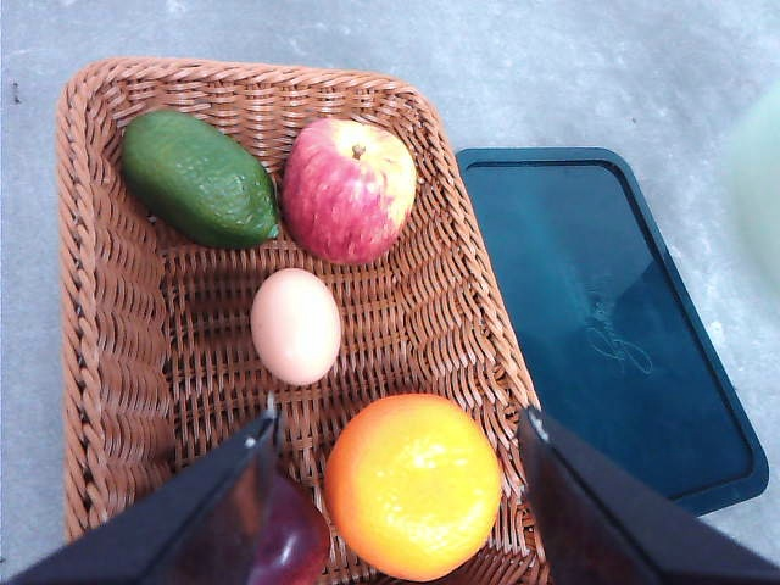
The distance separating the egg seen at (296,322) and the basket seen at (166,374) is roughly 7.2 centimetres.
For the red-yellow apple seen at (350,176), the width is 6.7 centimetres.
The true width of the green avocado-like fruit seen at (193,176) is 5.3 centimetres.
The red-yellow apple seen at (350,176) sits 26.9 centimetres from the camera.
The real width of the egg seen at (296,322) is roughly 4.2 centimetres.
